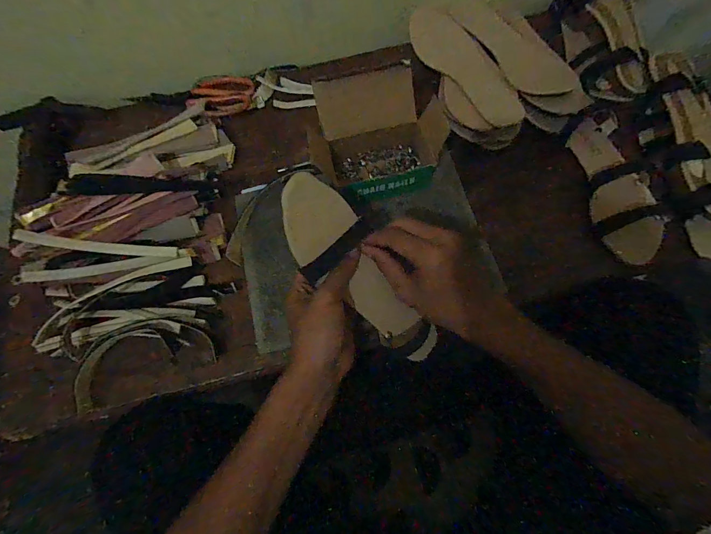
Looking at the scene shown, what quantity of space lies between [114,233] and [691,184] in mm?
687

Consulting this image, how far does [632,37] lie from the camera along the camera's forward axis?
459 mm

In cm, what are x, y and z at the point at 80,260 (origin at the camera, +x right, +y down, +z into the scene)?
(-33.2, -0.8, 42.4)

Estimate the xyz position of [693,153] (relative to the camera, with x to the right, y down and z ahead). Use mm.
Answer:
(389, -131, 406)

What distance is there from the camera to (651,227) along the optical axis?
1.411 feet

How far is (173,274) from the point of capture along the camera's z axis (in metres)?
0.43

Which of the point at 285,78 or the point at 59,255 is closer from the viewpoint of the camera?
the point at 59,255

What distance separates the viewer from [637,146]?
44.5 centimetres

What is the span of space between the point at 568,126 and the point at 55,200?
676mm

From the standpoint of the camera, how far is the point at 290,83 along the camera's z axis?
1.802 ft

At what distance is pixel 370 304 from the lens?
40.8 cm

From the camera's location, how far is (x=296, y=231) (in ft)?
1.11

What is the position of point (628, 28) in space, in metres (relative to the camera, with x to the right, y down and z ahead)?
(0.357, -0.312, 0.461)

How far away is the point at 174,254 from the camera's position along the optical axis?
1.407ft

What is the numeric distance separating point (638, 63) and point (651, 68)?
17 mm

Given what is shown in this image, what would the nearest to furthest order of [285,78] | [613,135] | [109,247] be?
[109,247] → [613,135] → [285,78]

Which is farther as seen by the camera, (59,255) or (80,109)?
(80,109)

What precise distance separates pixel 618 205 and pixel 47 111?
80.0cm

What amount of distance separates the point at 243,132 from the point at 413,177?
0.26 metres

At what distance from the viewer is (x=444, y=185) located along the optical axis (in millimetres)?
452

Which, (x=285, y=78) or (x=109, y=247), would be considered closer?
(x=109, y=247)

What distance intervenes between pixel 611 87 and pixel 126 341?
695mm

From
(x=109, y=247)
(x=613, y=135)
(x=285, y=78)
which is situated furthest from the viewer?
(x=285, y=78)
